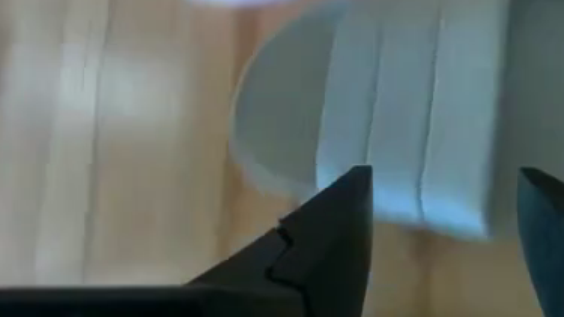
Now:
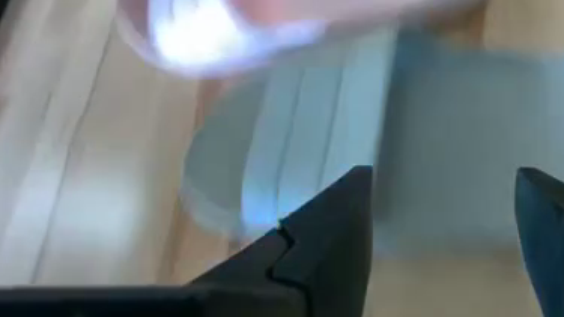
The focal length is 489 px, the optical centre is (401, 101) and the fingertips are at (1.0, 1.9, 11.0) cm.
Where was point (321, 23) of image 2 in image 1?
out of view
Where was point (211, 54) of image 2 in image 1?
out of view
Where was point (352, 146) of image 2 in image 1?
[461, 107]
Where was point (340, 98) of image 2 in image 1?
[438, 51]
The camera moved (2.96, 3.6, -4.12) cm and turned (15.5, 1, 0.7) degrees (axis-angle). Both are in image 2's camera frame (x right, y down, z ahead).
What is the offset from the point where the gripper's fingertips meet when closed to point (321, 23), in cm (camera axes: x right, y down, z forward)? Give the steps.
In image 1: out of view, so can't triangulate
Estimated depth ~ 25.8 cm
Right of the camera = (x - centre x) * depth / focal length = (321 - 401) * 25.8 / 489 = -4.2 cm
Down from the camera = (y - centre y) * depth / focal length = (23 - 101) * 25.8 / 489 = -4.1 cm
Offset = (right, down, depth) - fingertips = (-4.2, -4.1, 25.8) - (1.0, 1.9, 11.0) = (-5.2, -6.0, 14.8) cm
Between the fingers? no
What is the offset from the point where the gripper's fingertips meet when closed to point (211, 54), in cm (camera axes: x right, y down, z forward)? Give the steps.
In image 1: out of view, so can't triangulate
Estimated depth ~ 27.5 cm
Right of the camera = (x - centre x) * depth / focal length = (211 - 401) * 27.5 / 489 = -10.7 cm
Down from the camera = (y - centre y) * depth / focal length = (54 - 101) * 27.5 / 489 = -2.6 cm
Offset = (right, down, depth) - fingertips = (-10.7, -2.6, 27.5) - (1.0, 1.9, 11.0) = (-11.7, -4.5, 16.5) cm
Between the fingers? no
